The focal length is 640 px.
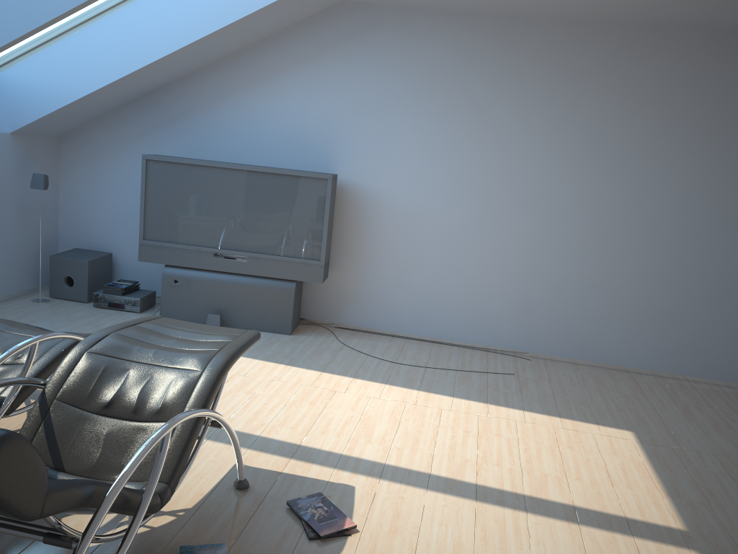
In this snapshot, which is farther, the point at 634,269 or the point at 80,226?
the point at 80,226

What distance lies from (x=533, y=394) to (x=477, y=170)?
6.60 feet

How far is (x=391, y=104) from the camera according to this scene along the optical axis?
567 centimetres

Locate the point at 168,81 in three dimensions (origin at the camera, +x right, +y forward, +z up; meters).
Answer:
(-1.86, 5.93, 1.81)

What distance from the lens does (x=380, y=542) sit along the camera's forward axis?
2805 mm

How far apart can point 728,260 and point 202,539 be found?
4.76 m

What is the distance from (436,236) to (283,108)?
1.82 meters

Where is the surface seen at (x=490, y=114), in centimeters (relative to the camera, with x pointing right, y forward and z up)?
(105, 553, 141)

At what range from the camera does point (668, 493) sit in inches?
139

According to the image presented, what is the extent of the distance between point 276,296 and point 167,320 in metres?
2.30

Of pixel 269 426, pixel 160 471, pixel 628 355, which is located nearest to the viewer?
pixel 160 471

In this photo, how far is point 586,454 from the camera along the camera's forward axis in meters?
3.91

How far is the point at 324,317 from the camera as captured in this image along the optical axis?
6.11 meters

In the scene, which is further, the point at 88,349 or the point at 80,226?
the point at 80,226

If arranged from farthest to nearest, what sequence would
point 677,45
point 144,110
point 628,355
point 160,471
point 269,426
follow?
point 144,110, point 628,355, point 677,45, point 269,426, point 160,471

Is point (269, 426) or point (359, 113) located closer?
point (269, 426)

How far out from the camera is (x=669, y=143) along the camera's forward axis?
5.32 meters

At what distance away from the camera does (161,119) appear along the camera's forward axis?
6071 millimetres

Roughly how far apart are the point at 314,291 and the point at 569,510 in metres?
3.40

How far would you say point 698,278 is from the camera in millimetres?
5454

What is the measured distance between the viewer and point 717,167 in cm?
528

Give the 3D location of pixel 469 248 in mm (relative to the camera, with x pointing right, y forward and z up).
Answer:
(905, 5756, 256)

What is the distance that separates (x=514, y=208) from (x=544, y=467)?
260 centimetres
